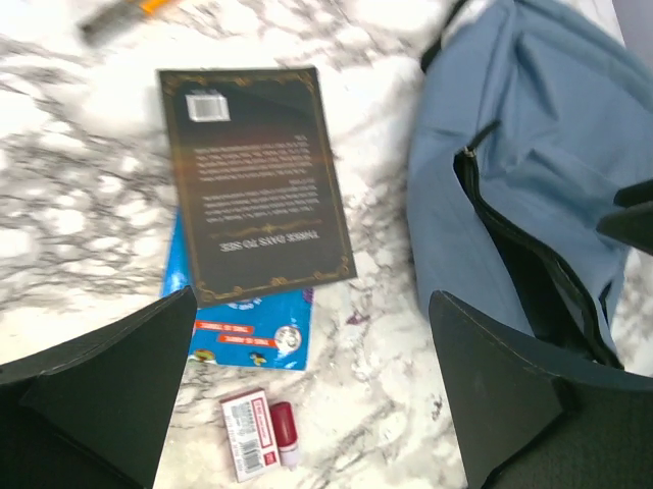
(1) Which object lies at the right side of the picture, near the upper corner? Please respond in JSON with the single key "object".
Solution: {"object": "zippered fabric pouch"}
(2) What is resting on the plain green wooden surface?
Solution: The surface is white and grey marble-patterned.
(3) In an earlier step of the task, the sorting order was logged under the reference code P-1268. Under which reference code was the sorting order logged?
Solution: The sorting order was logged under the reference code P-1268.
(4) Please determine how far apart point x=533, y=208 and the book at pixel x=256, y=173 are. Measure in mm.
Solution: 316 mm.
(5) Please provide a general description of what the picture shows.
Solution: The picture shows a dark book lying over a blue printed item, a small box with a barcode beside a red-capped item, and a blue-grey zippered pouch on a marble-patterned surface, with dark gripper fingers in the foreground.
